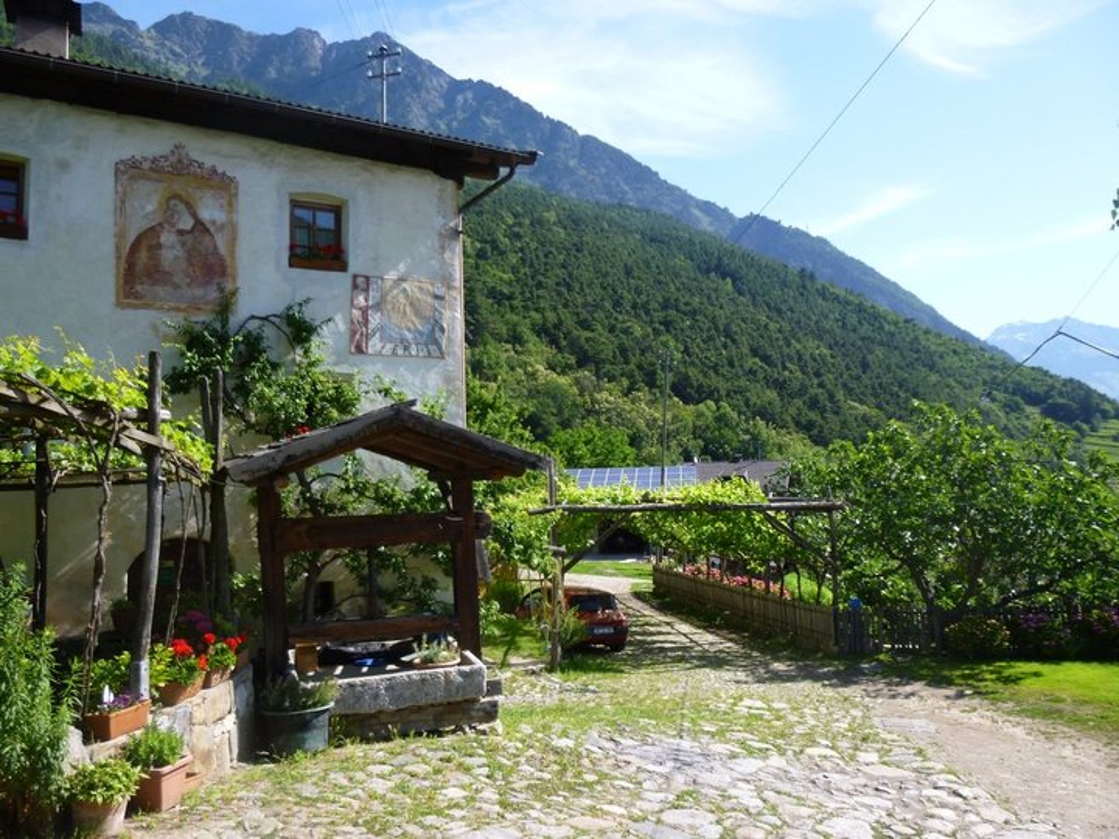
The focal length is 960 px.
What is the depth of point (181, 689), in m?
6.789
